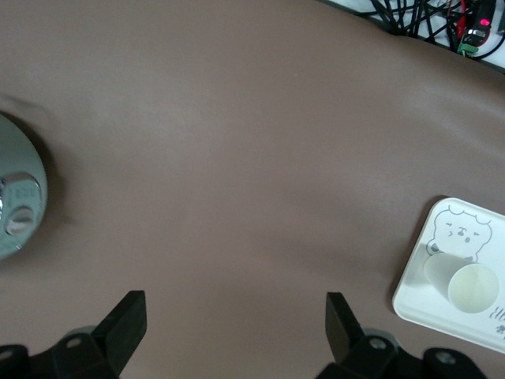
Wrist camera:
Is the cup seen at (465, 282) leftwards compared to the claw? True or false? False.
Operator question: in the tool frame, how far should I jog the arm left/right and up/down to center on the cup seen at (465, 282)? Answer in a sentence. The alignment correction needed for the cup seen at (465, 282) in the end effector's frame is 31.0 centimeters right and 8.8 centimeters down.
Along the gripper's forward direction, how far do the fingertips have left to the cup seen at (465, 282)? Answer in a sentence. The forward distance from the fingertips along the tool axis to the cup seen at (465, 282) is 26.1 centimeters.
